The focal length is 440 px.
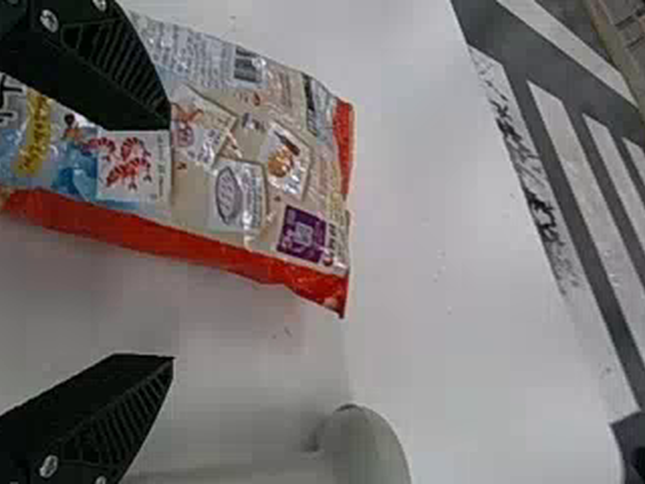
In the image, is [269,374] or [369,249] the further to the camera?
[369,249]

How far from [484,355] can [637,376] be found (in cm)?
262.8

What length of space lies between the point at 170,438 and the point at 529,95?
3438 mm

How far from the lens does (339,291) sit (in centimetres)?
25.8

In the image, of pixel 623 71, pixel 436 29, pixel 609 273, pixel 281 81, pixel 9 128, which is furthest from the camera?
pixel 623 71

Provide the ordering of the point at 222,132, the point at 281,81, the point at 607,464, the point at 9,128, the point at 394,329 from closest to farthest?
the point at 9,128, the point at 222,132, the point at 281,81, the point at 394,329, the point at 607,464

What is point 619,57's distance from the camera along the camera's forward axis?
5.712 metres

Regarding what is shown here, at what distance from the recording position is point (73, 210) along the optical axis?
0.200m

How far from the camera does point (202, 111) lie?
0.233m

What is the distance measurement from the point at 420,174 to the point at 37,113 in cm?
31.7

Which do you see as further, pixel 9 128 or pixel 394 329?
pixel 394 329

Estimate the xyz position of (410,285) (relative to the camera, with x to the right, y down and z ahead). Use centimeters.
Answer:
(7.0, 3.5, 34.9)

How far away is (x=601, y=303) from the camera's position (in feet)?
8.000

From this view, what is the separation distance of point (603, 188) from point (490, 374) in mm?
3574

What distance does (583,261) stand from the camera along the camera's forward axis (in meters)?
2.516

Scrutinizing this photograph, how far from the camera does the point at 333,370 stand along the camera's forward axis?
0.908 ft

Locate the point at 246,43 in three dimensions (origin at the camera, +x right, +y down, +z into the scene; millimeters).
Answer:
(-60, -159, 349)

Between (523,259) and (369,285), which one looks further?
(523,259)

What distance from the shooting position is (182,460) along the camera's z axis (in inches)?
8.22

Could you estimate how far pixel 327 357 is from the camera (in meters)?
0.277

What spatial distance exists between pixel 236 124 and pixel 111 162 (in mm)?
69

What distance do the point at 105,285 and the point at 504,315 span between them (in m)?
0.346

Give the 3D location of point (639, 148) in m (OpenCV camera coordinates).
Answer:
(3.396, -1.004, 4.573)
